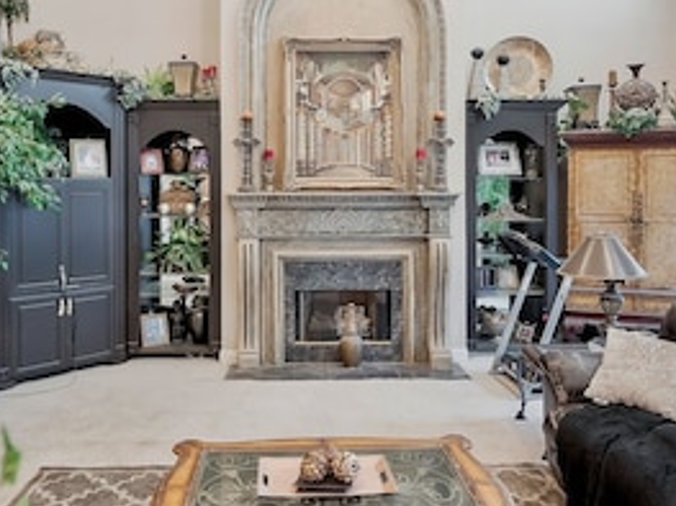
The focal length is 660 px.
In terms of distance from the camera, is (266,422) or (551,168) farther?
(551,168)

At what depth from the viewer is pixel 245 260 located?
561cm

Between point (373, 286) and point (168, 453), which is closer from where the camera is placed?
point (168, 453)

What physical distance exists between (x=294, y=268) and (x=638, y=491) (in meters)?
3.53

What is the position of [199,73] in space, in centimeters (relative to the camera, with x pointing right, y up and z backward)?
(-130, 167, -588)

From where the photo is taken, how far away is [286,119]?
5672 millimetres

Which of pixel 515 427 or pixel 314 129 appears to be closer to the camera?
pixel 515 427

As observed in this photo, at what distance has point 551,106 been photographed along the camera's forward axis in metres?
6.00

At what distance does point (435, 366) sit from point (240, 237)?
6.55 feet

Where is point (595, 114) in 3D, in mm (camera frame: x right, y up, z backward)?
(2337, 1296, -6141)

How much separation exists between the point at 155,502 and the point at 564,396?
2.10m

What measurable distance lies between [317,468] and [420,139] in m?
3.94

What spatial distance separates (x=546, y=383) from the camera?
3551 millimetres

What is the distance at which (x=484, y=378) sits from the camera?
17.9 feet

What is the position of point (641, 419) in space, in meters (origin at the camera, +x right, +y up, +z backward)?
(1.36, -0.74, -3.11)

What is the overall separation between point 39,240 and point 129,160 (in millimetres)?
1084

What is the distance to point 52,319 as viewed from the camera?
5.12 m

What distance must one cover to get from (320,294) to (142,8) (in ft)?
10.5

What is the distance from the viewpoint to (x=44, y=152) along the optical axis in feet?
14.2

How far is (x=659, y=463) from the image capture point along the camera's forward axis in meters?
2.67

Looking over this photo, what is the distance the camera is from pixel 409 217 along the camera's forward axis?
18.8 feet
